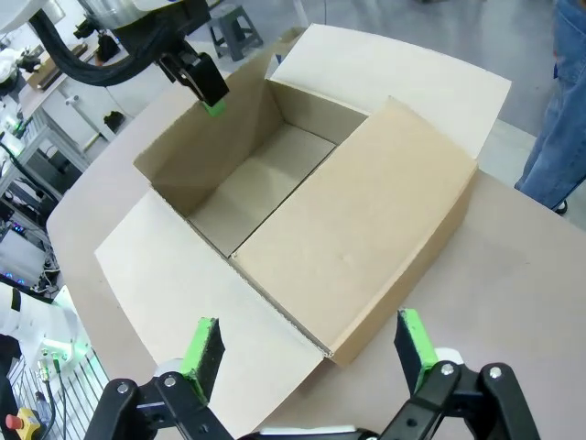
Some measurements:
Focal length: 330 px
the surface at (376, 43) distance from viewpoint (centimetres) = 40.6
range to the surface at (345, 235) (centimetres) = 29.1
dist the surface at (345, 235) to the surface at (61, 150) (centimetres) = 193.2
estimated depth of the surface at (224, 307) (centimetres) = 31.8
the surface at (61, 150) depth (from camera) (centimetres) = 155.7
